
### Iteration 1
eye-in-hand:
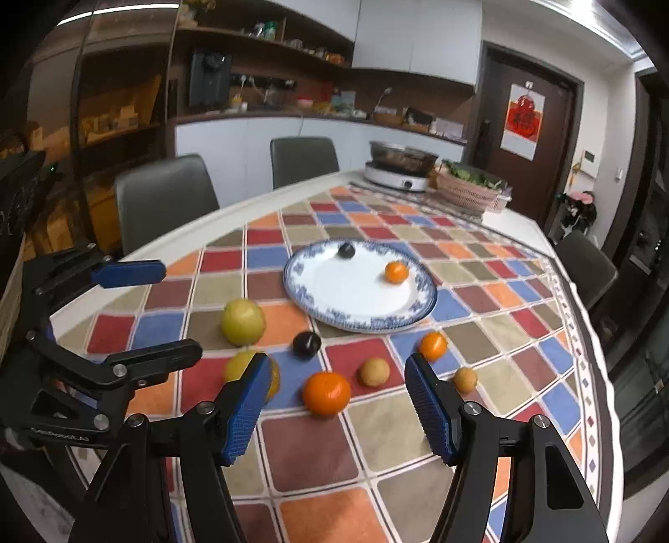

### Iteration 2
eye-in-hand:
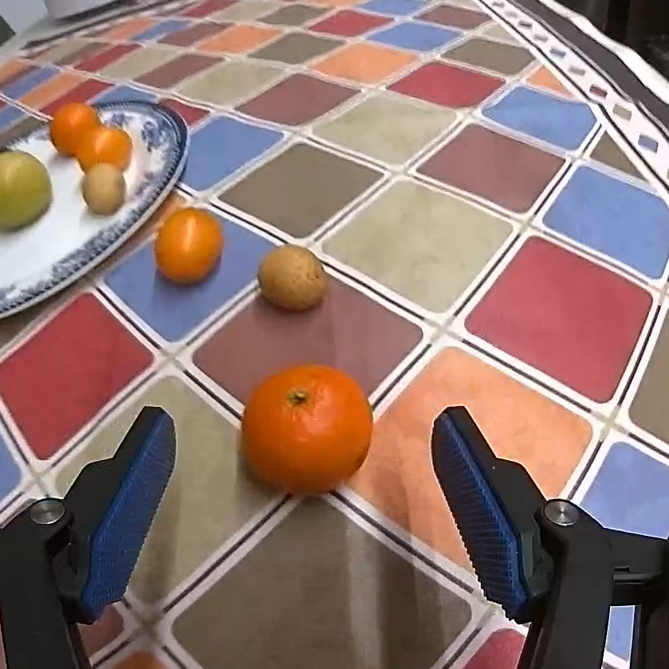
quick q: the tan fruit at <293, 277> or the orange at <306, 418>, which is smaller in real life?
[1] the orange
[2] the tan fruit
[2]
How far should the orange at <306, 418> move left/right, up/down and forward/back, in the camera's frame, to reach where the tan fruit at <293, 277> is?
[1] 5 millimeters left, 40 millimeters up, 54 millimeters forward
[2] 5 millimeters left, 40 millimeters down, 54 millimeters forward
[1]
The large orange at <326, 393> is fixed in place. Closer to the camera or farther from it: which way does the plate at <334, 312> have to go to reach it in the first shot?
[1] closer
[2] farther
[1]
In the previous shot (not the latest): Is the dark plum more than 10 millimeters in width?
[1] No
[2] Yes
[2]
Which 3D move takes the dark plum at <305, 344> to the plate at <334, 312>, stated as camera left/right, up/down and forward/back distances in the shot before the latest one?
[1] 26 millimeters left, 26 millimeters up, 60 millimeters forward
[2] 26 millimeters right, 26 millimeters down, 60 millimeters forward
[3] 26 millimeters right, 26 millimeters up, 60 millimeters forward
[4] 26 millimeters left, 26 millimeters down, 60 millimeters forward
[3]
